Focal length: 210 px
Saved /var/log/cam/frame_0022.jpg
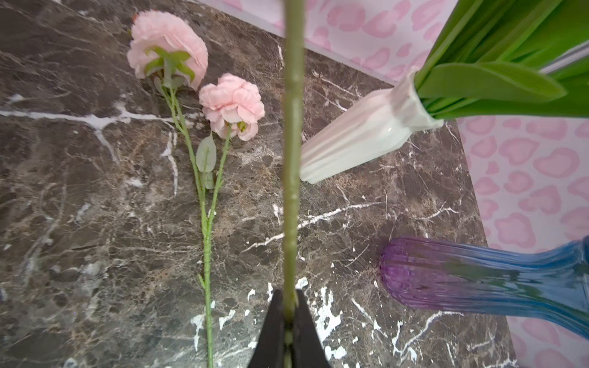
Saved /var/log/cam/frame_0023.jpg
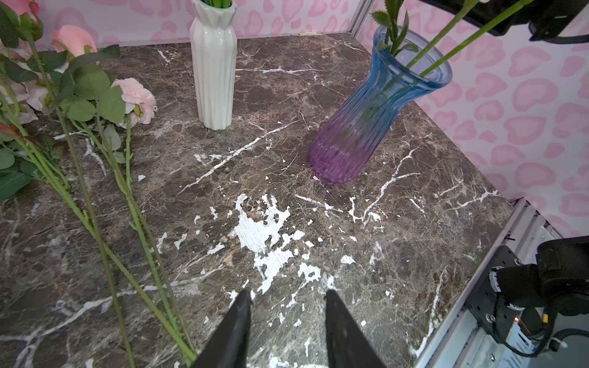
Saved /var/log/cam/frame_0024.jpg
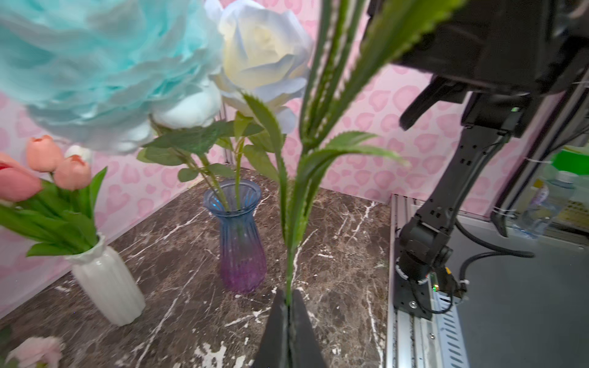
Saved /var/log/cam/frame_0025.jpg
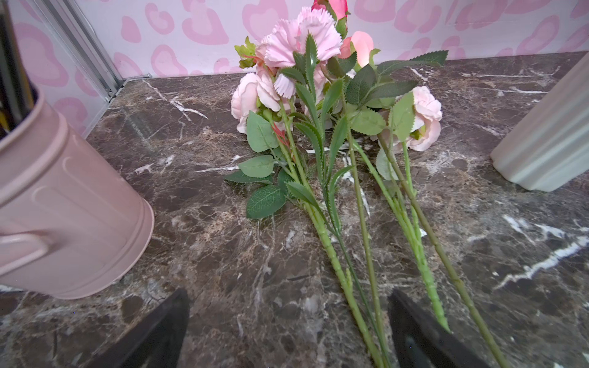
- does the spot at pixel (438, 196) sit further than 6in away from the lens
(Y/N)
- Y.
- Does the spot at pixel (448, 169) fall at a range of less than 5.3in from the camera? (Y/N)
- N.
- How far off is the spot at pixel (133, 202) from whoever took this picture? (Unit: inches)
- Approximately 6.8in.
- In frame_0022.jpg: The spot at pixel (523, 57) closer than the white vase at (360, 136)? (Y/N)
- Y.
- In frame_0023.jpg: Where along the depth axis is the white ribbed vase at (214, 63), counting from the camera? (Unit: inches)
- Approximately 10.9in.
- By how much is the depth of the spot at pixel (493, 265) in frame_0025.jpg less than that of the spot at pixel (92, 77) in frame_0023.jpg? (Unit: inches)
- 5.3in.
